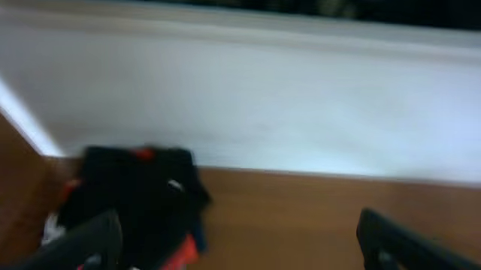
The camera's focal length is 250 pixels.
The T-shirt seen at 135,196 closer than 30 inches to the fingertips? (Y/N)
Y

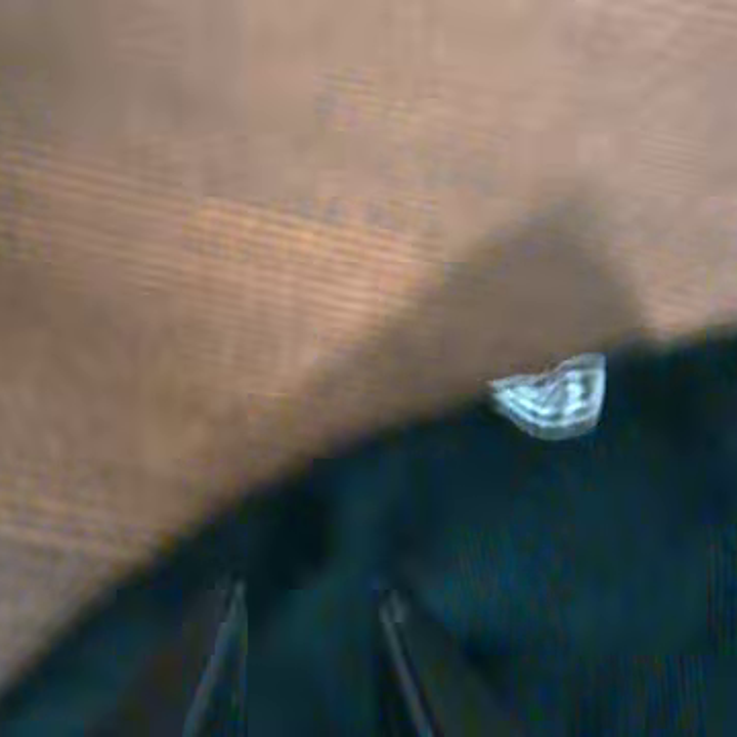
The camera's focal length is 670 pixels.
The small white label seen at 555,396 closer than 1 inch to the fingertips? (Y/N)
N

